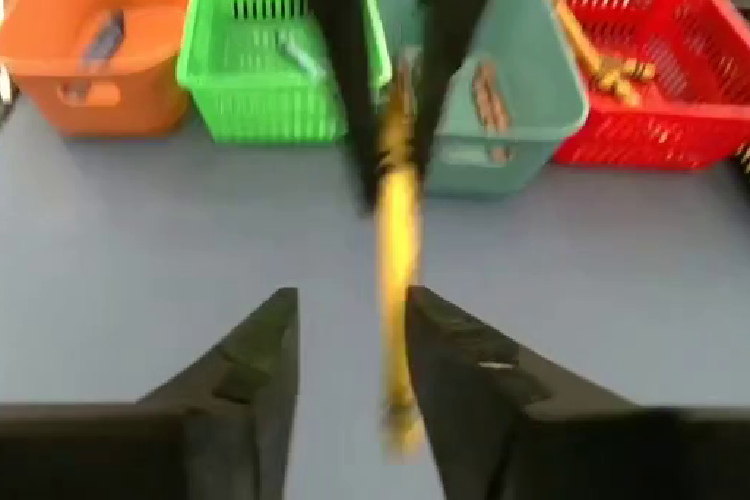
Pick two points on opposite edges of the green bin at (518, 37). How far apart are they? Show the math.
Actual span ≈ 11.4 cm
Edge pixels: (477, 194), (555, 18)
Span in pixels = √((555 − 477)² + (194 − 18)²) = 193 px
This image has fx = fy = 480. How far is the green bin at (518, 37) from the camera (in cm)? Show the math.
Distance = focal length × actual span ÷ span in pixels = 480 × 11.4 ÷ 193 = 28.4 cm
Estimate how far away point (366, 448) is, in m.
0.198
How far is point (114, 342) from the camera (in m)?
0.223
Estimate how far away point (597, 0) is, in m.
0.337
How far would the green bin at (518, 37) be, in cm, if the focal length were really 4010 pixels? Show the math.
Distance = focal length × actual span ÷ span in pixels = 4010 × 11.4 ÷ 193 = 236.9 cm
